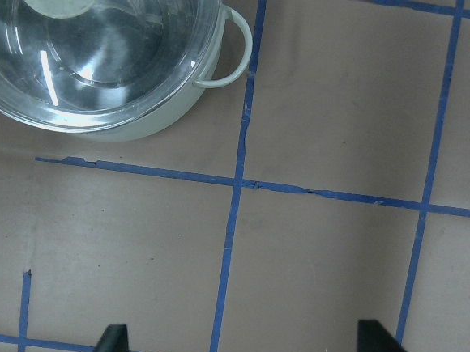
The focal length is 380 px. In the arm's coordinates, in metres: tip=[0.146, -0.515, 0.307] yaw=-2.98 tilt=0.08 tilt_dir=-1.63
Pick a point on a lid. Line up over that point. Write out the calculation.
Lid: at (61, 65)
Going straight down, the gripper lands at: (218, 232)
Gap right in the picture ≈ -0.164 m
Gap up in the picture ≈ 0.191 m
Picture right, in the arm's axes = (cos(yaw), sin(yaw)) = (cos(-2.98), sin(-2.98)) = (-0.987, -0.161)
Picture up, in the arm's axes = (-sin(yaw), cos(yaw)) = (0.161, -0.987)
Move = gap right · picture right + gap up · picture up = -0.164 · (-0.987, -0.161) + 0.191 · (0.161, -0.987) = (0.193, -0.162) m
New position = tip + move = (0.146, -0.515) + (0.193, -0.162) = (0.339, -0.677) m
Distance to move = √(0.193² + (-0.162)²) = 0.252 m
Lined up before moving (within 0.02 m)? 0.252 ≥ 0.02, so no
